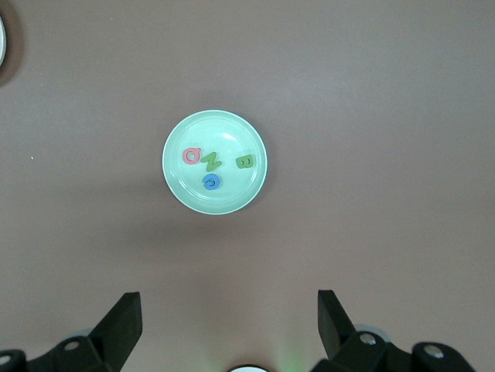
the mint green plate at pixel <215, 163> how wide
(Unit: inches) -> 7.8 in.
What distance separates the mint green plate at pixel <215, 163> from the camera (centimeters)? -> 58.5 cm.
